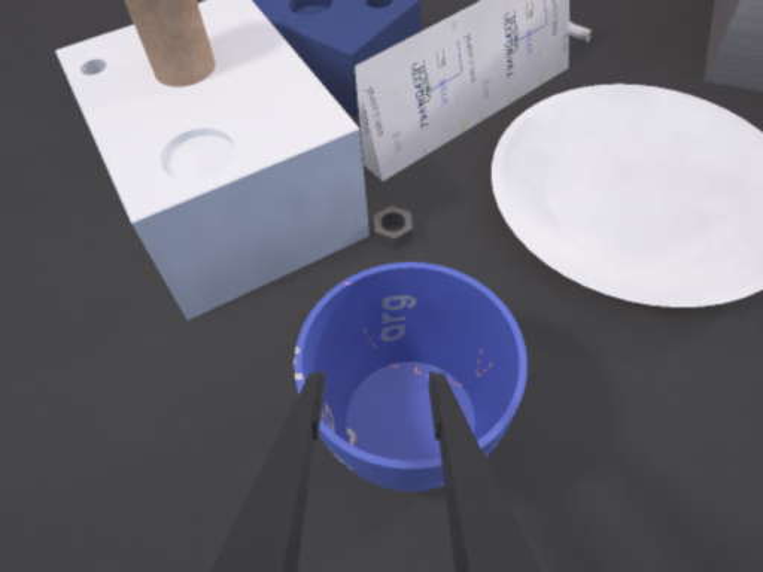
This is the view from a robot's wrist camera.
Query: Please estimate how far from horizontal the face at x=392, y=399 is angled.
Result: 0 degrees
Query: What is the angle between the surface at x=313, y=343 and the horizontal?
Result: 87 degrees
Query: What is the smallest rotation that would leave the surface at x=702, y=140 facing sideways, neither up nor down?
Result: 68 degrees
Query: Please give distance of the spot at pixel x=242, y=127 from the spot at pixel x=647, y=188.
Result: 0.177 m
